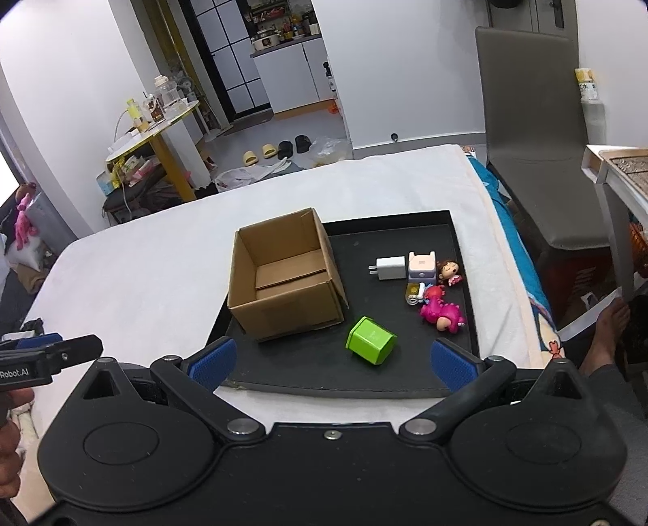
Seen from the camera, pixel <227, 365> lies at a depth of 114 millimeters.
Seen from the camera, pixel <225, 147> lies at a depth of 2677 millimeters.
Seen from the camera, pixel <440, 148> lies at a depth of 765 millimeters.
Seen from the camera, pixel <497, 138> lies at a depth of 740 millimeters.
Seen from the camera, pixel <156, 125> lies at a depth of 1188 millimeters.
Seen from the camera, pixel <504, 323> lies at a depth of 386 millimeters.
